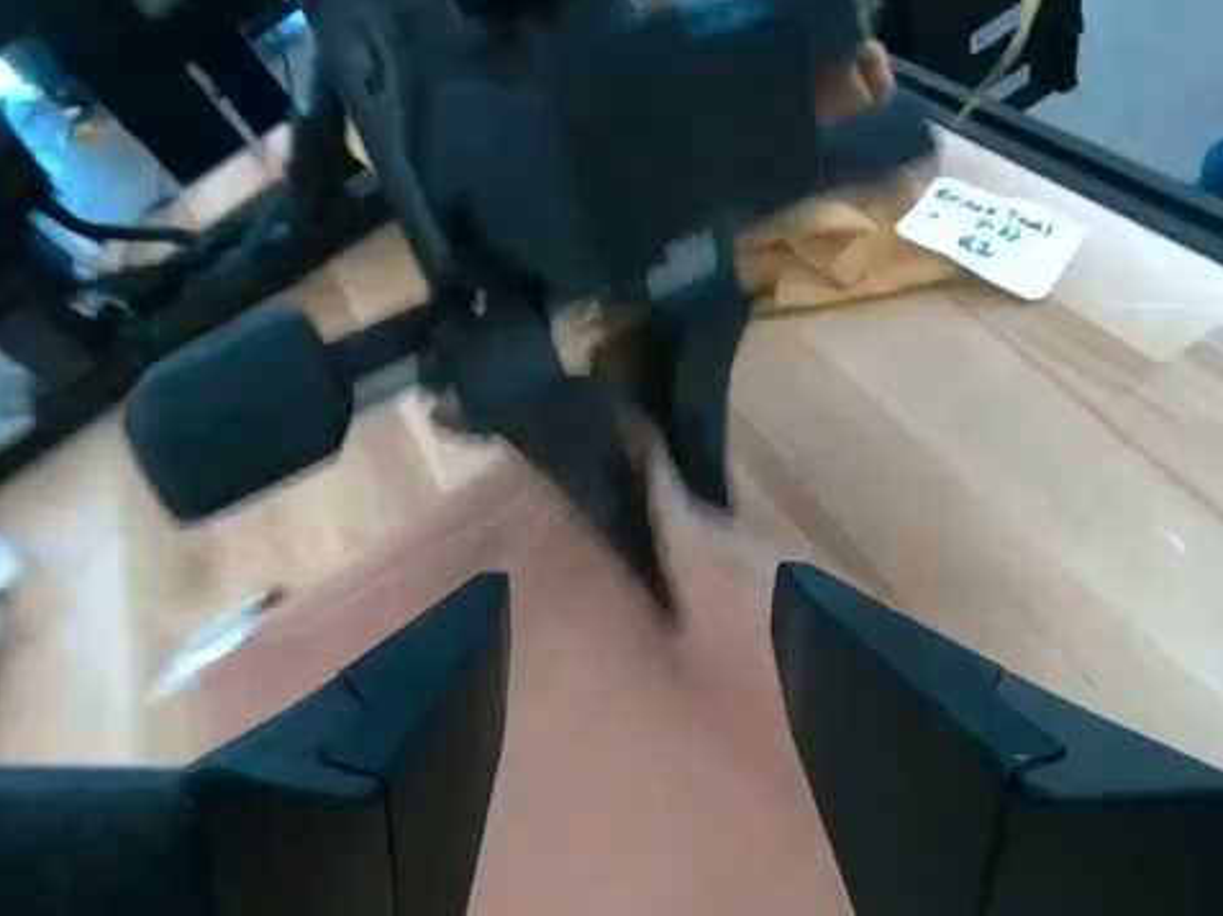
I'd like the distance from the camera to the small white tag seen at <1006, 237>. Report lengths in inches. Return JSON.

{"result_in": 10.3}

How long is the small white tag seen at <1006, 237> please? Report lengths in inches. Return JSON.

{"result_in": 2.0}

